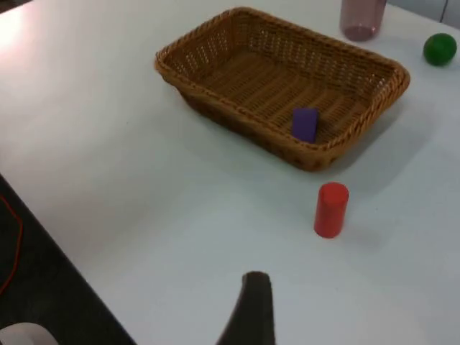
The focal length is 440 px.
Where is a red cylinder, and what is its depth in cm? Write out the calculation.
Location: (333, 195)
Edge pixels: (317, 208), (345, 212)
Size in pixels = √((345 - 317)² + (212 - 208)²) = 28 px
Actual size ≈ 2.7 cm
Depth = focal length × actual size / size in pixels = 440 × 2.7 / 28 = 42.4 cm
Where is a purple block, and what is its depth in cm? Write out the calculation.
Location: (305, 116)
Edge pixels: (293, 123), (316, 126)
Size in pixels = √((316 - 293)² + (126 - 123)²) = 23 px
Actual size ≈ 2.9 cm
Depth = focal length × actual size / size in pixels = 440 × 2.9 / 23 = 55.5 cm
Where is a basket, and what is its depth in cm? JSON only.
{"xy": [248, 67], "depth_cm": 66.1}
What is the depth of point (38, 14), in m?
0.829
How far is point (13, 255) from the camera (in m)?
1.398
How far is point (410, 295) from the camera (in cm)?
41.8
